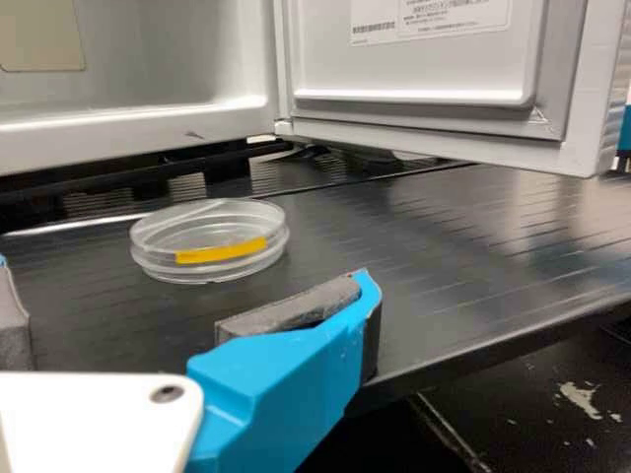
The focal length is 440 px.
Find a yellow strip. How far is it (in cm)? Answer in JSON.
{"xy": [204, 255], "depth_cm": 22.9}
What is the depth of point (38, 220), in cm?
35.3
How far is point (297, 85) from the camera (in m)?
0.46
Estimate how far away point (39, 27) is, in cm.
56.4
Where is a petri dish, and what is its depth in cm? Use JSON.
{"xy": [224, 255], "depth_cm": 23.2}
